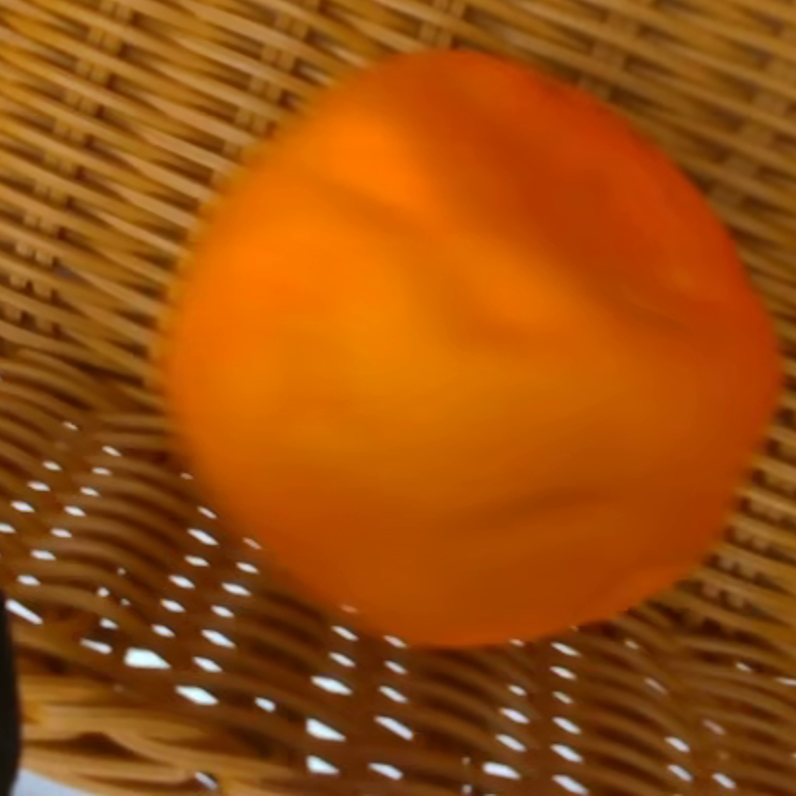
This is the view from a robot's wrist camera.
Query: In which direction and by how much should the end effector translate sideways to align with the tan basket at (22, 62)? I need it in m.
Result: 0.064 m left
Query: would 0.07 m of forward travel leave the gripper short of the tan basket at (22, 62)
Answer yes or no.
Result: Yes
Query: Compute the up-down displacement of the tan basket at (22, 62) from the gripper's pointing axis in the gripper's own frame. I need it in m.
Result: 0.042 m up
